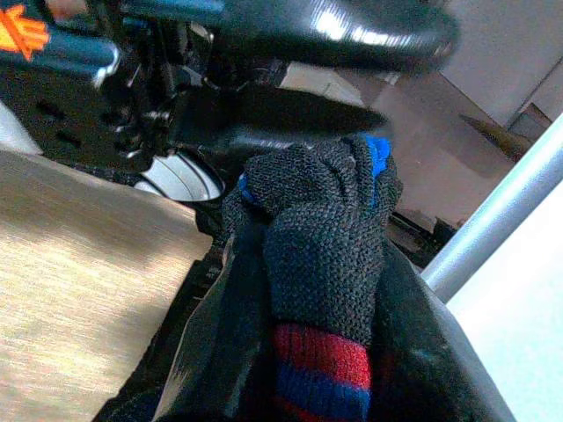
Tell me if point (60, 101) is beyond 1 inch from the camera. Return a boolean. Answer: True
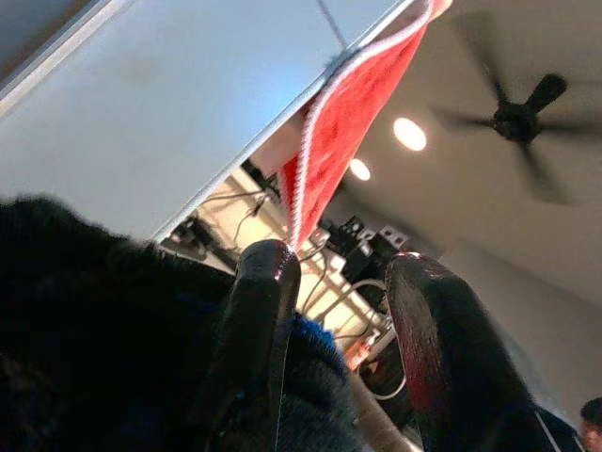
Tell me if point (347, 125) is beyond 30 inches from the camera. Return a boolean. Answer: False
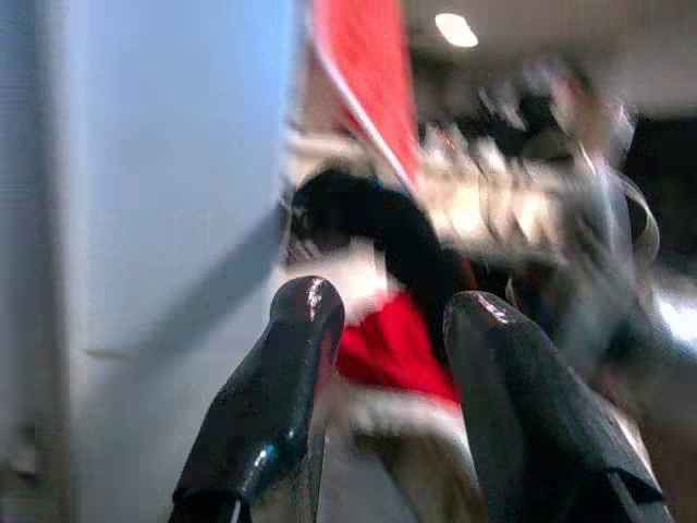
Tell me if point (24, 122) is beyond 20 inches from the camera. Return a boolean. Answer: False
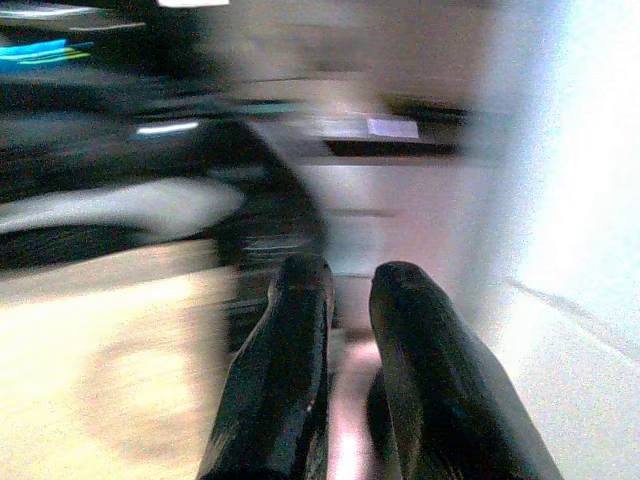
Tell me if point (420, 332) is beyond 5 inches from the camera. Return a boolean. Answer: False
